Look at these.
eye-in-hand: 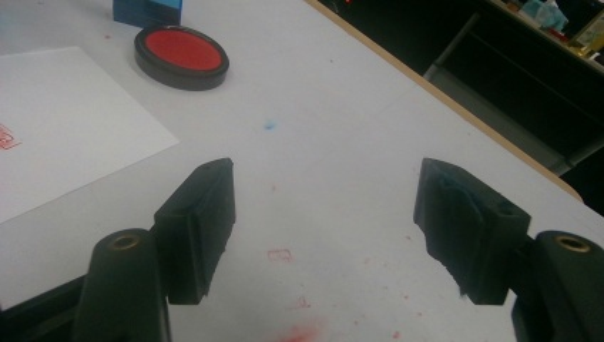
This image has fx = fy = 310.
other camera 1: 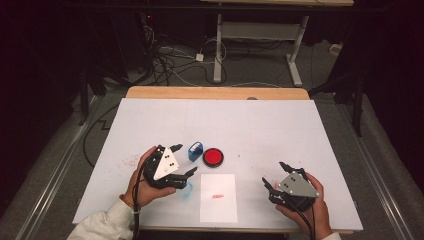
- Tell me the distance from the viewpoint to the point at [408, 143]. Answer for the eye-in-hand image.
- 30.4 cm
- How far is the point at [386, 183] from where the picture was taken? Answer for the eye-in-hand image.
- 24.8 cm
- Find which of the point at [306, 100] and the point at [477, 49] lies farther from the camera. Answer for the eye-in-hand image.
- the point at [477, 49]
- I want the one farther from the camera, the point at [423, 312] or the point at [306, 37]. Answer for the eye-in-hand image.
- the point at [306, 37]
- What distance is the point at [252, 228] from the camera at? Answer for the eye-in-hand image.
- 17.3 cm
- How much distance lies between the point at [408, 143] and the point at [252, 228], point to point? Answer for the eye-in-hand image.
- 19.5 cm
